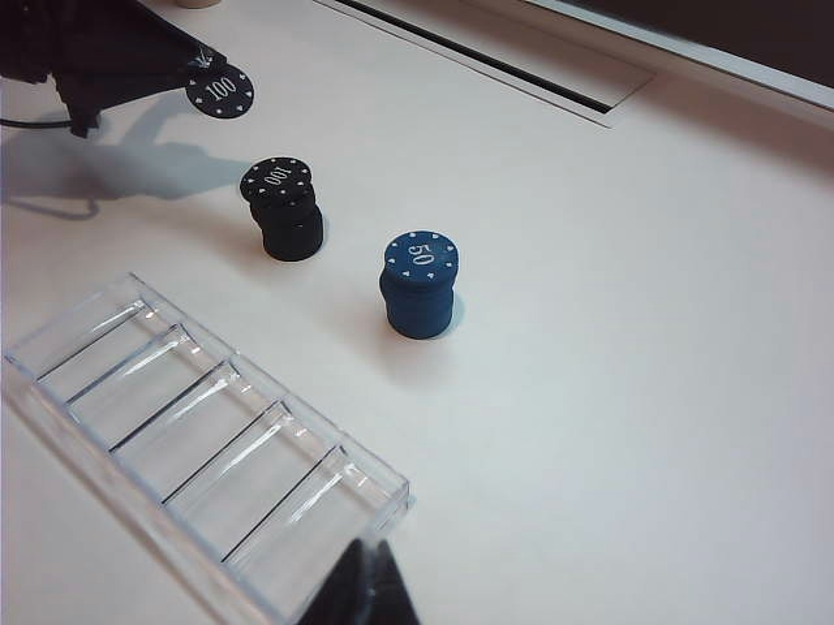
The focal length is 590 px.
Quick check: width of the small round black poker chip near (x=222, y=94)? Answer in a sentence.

Side to side, the width of the small round black poker chip near (x=222, y=94) is about 3.8 centimetres.

